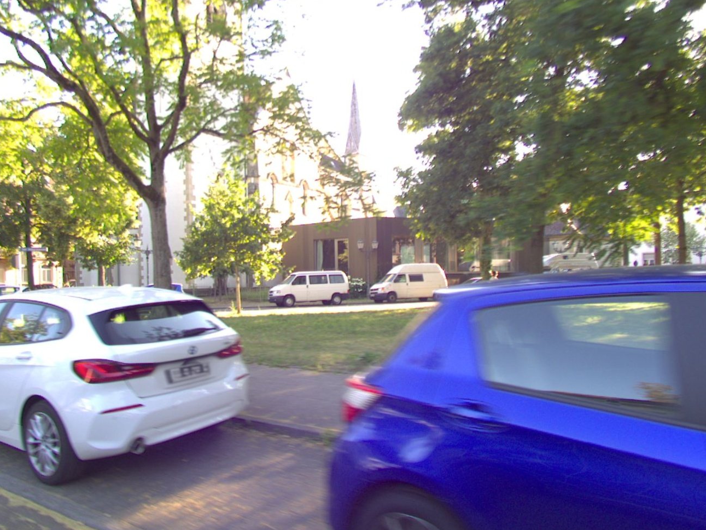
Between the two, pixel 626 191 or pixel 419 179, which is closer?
pixel 626 191

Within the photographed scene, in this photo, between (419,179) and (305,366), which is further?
(419,179)

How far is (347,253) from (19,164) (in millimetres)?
33176

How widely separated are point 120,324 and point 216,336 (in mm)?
781

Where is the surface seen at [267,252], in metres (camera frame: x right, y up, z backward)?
(-3.78, 0.52, -23.76)

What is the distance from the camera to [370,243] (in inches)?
1527

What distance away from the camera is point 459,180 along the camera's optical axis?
18.7 metres

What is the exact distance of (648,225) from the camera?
1484 centimetres

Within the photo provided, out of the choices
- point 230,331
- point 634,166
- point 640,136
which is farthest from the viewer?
point 634,166

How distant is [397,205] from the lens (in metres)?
28.1

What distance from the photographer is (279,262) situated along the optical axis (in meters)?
23.0

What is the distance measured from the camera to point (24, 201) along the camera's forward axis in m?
49.7

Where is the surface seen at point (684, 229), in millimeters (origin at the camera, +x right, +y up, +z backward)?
(14073, 1437, -24755)

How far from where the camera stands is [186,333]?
424cm

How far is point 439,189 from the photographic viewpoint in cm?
1945

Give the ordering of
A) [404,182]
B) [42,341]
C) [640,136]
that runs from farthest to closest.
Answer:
[404,182] → [640,136] → [42,341]

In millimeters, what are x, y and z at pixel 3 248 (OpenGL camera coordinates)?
(-30933, 1426, -45825)

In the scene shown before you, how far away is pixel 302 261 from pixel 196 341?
37.7 meters

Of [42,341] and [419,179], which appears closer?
[42,341]

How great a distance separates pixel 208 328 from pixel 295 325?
32.2ft

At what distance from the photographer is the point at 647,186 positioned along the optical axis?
15.0m

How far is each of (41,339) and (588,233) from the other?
5432 centimetres

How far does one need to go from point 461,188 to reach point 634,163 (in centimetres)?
709
